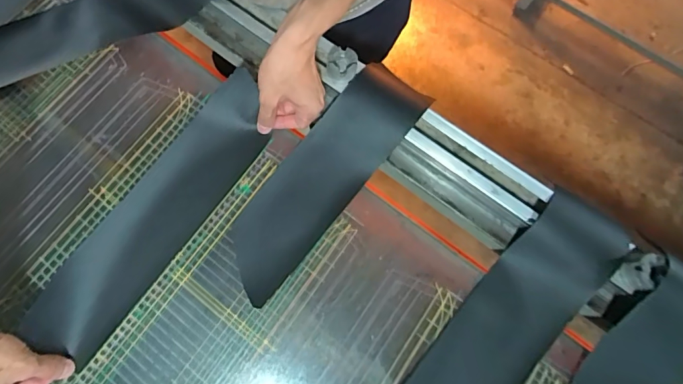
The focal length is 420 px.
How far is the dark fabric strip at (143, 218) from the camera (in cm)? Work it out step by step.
Edge pixels: (254, 82), (33, 350)
Physical size ≈ 40.7 cm
Size in the image = √((254 - 33)² + (350 - 82)²) = 347 px
Distance = focal length · physical size / size in the image = 420 · 40.7 / 347 = 49.3 cm
